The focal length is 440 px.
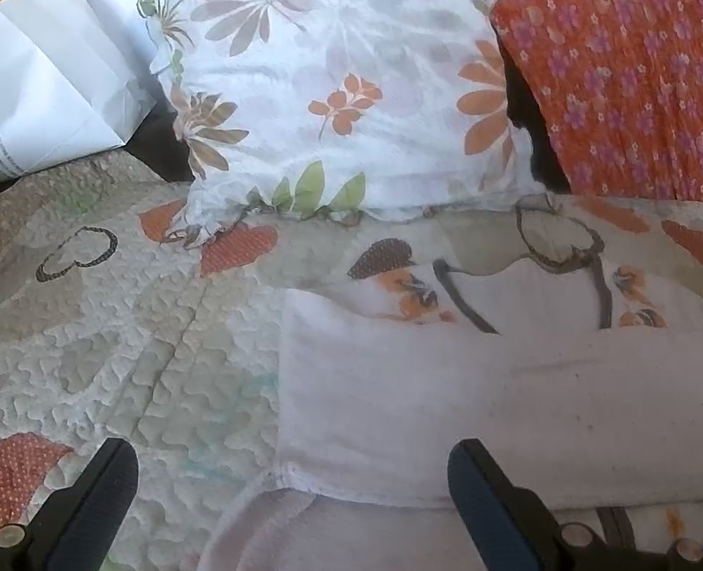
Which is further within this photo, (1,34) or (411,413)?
(1,34)

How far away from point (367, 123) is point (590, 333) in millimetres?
297

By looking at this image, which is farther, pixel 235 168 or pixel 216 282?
pixel 235 168

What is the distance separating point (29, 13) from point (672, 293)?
875 millimetres

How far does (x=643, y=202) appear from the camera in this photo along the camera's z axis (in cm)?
51.1

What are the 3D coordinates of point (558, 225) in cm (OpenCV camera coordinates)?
(22.9, -6.9, 44.8)

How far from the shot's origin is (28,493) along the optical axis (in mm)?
205

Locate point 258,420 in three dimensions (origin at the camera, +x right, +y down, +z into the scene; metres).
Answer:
(-0.060, 0.089, 0.276)

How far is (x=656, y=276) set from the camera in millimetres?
362

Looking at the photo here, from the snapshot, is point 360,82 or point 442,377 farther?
point 360,82

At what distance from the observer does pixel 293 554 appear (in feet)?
0.639

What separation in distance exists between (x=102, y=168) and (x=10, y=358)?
1.325ft

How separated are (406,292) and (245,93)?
0.982 ft

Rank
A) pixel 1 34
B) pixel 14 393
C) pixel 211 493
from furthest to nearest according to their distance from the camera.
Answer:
pixel 1 34
pixel 14 393
pixel 211 493

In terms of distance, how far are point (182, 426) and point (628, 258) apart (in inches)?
17.38

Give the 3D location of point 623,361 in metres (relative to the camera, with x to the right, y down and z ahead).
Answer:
(0.196, 0.049, 0.269)

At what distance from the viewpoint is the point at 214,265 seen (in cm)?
42.2

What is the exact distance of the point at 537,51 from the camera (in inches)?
18.50

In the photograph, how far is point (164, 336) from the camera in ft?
1.109

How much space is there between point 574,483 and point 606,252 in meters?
0.286

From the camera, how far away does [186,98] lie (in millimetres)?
512

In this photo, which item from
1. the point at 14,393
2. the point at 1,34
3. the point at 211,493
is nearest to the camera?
the point at 211,493

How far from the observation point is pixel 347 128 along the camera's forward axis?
0.447 m
